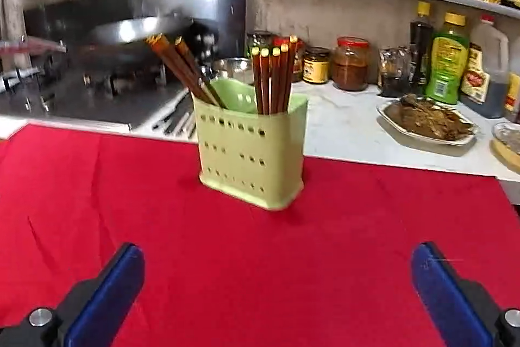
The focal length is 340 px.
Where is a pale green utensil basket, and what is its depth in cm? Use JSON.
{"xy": [249, 152], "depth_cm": 41.2}
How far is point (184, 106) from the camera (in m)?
0.727
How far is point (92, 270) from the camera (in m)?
0.326
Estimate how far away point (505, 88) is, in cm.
71.3
